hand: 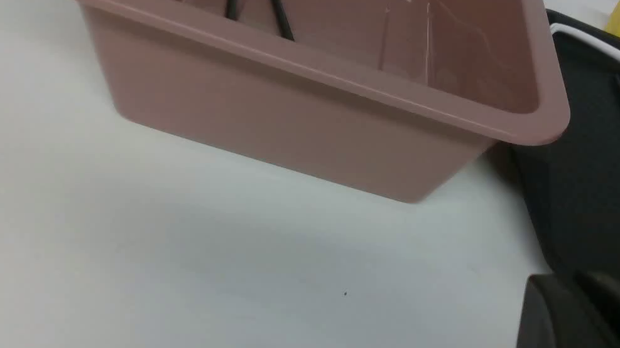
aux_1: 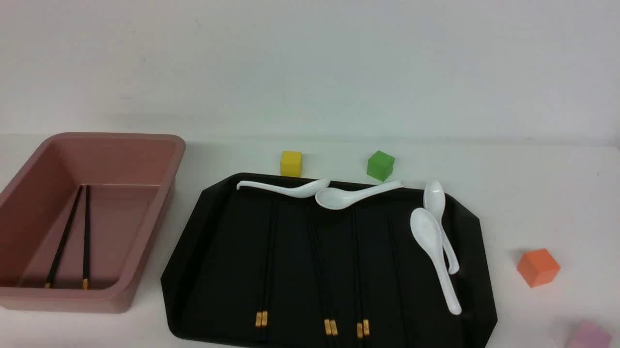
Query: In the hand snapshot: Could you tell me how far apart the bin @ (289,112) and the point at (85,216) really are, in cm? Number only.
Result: 9.4
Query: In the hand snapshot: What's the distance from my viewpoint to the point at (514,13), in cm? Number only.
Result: 29.8
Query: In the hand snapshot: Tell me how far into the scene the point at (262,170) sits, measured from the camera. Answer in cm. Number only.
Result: 28.2
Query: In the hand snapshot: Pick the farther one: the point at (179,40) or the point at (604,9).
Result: point at (604,9)
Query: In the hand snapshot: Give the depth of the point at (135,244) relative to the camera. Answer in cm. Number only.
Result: 23.7
